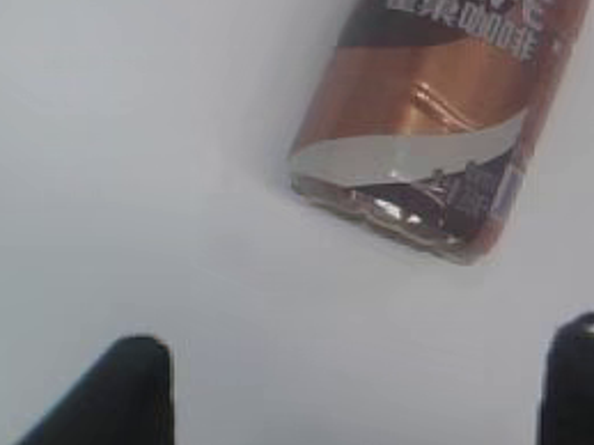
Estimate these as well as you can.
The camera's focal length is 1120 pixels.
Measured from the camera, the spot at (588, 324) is 12.8 inches away.
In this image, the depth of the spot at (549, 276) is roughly 12.8 inches.
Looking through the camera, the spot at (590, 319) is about 12.8 inches away.
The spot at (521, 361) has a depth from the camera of 12.7 inches.
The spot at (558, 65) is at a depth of 11.0 inches.
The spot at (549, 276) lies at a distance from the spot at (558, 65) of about 2.8 inches.
